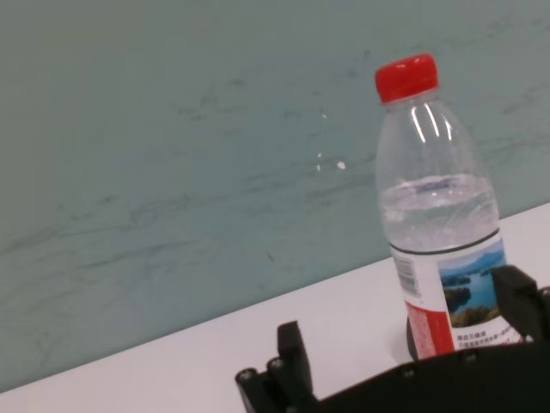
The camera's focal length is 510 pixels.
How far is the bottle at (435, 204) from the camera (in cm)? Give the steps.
Physical size: about 6.2 cm
Endpoints: (381, 215), (493, 193)
Size in the image = sqrt((493 - 381)^2 + (215 - 193)^2) = 114 px
Distance from the camera = focal length * physical size / size in the image = 510 * 6.2 / 114 = 27.7 cm
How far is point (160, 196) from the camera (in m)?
0.544
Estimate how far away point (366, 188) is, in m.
0.591
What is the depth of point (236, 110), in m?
0.542
